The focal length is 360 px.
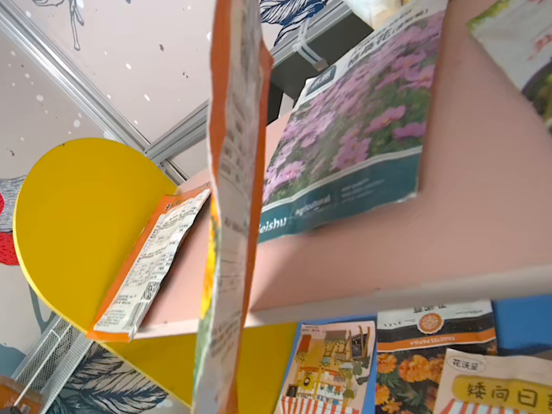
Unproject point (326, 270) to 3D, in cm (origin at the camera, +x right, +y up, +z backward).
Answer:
(2.1, -2.7, -16.9)

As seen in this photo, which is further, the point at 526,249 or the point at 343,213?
the point at 343,213

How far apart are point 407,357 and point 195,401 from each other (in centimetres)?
38.7

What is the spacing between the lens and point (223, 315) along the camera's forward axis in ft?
0.290

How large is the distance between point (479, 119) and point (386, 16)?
0.192m

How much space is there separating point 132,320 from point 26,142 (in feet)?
1.832

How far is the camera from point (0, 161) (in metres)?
0.584

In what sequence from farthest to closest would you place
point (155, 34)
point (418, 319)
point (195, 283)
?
point (155, 34)
point (418, 319)
point (195, 283)

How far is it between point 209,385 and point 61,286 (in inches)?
11.04

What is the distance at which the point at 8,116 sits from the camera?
1.976 feet

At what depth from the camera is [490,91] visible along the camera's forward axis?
7.16 inches

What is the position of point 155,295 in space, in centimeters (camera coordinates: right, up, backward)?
(-9.3, -6.5, -26.3)

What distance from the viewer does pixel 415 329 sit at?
1.410ft

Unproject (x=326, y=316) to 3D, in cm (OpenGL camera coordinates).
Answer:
(2.1, -4.5, -16.5)

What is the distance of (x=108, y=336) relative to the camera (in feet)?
0.916

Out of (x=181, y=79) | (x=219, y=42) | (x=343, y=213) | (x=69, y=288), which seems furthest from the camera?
(x=181, y=79)

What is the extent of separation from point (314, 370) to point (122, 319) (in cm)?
27.8

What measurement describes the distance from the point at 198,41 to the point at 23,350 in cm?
59.6

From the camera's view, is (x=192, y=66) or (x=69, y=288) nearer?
(x=69, y=288)

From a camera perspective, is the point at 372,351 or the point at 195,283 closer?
the point at 195,283

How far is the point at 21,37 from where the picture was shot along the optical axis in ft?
2.030

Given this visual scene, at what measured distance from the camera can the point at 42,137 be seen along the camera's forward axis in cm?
64.1

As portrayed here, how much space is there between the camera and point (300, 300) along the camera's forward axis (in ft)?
0.545
